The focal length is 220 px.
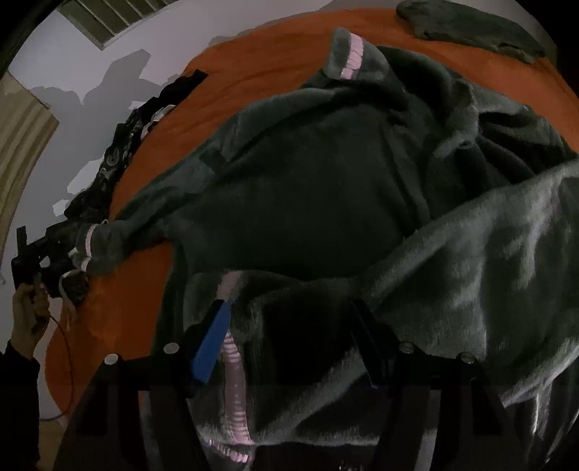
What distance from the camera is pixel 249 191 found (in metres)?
0.22

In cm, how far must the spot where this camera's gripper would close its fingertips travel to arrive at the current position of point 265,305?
1.9

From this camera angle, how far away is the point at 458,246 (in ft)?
0.34

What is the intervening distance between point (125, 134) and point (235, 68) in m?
0.40

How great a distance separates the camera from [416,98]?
0.632 feet

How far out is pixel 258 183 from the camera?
223 millimetres

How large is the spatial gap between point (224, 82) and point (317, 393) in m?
0.60

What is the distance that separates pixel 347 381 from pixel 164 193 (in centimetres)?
29.3

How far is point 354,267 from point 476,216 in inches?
4.02

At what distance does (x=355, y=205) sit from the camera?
0.606ft

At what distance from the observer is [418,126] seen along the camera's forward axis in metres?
0.18

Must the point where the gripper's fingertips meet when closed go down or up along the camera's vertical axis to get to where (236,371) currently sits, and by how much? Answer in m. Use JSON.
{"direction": "down", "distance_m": 0.046}

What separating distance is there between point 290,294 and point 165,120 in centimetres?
60.8

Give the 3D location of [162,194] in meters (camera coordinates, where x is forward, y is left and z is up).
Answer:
(0.264, 0.171, 0.066)

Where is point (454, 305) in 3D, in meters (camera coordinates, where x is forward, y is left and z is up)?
(0.092, -0.091, -0.035)

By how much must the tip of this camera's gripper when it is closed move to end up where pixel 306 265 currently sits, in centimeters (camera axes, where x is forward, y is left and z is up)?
(5.5, -1.5, 1.8)

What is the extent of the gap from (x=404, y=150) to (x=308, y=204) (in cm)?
11.0

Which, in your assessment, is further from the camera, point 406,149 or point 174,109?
point 174,109

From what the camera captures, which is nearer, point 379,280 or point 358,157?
point 379,280

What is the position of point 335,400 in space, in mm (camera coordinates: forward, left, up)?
(105, -28, -93)

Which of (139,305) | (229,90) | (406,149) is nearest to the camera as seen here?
(406,149)

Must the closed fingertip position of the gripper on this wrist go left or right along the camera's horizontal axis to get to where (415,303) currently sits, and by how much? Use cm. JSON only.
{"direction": "right", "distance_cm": 7.0}

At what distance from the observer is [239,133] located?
236 mm

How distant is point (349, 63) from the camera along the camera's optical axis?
0.19 metres

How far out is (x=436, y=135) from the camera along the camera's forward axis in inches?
6.65

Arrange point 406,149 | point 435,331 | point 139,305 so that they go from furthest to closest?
point 139,305, point 406,149, point 435,331

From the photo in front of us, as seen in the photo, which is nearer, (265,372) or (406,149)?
(265,372)
